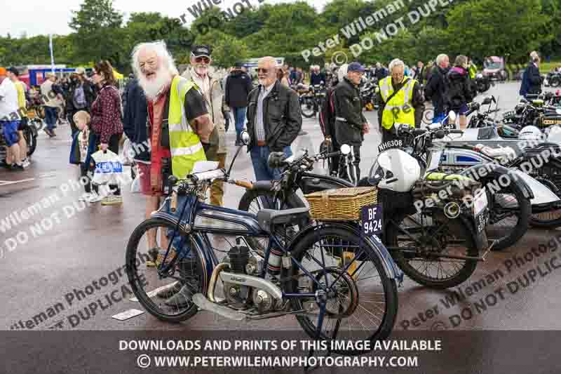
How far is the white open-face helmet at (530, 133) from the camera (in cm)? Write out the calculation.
Edges: (518, 133), (543, 134)
True size: about 30.0 cm
Size in pixels = sqrt((543 - 518)^2 + (134 - 133)^2) = 25 px
Focal length: about 650 px
Depth = focal length * true size / size in pixels = 650 * 30.0 / 25 = 780.0 cm
